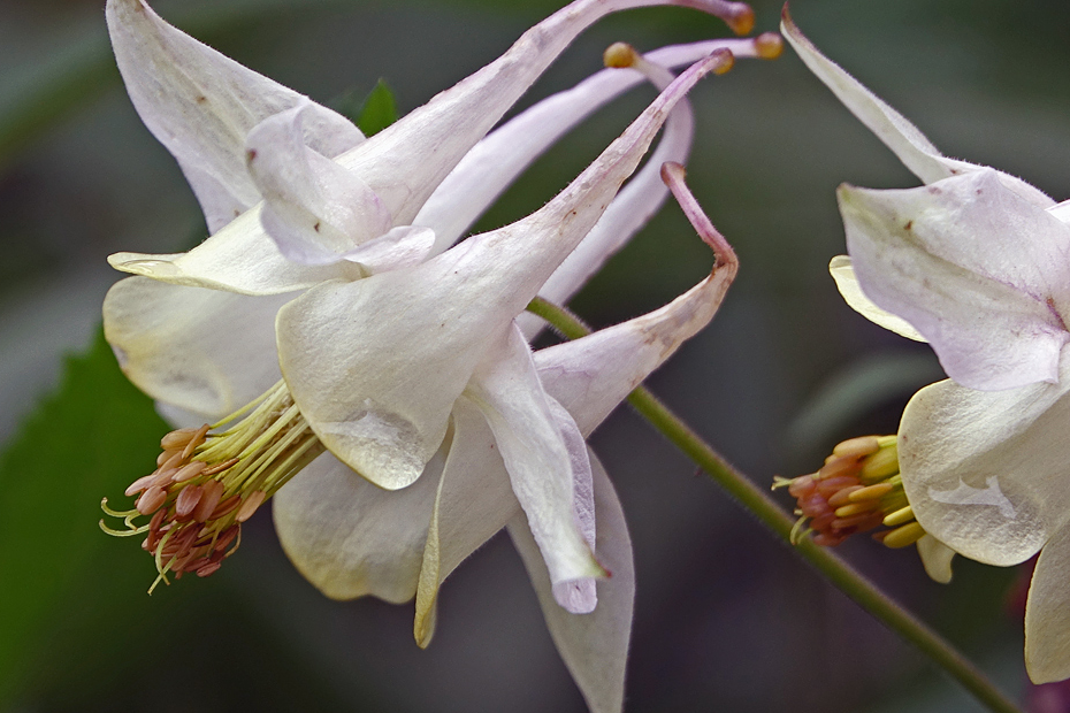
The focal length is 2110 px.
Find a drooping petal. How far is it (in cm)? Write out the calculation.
Pixel: (433, 324)
Edge pixels: (313, 427), (701, 63)
Span in pixels = sqrt((701 - 313)**2 + (427 - 63)**2) = 532 px
Physical span ~ 2.9 cm
Depth = focal length * physical span / span in pixels = 2110 * 2.9 / 532 = 11.5 cm
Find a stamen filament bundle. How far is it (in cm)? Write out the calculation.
Pixel: (215, 484)
Edge pixels: (145, 545), (298, 411)
Span in pixels = sqrt((298 - 145)**2 + (545 - 411)**2) = 203 px
Physical span ~ 1.2 cm
Depth = focal length * physical span / span in pixels = 2110 * 1.2 / 203 = 12.5 cm
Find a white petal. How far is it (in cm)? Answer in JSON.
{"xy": [491, 97], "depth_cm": 12.2}
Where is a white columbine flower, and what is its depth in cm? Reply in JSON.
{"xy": [398, 323], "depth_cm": 11.6}
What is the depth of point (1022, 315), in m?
0.111
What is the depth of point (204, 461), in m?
0.129
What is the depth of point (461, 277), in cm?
11.6
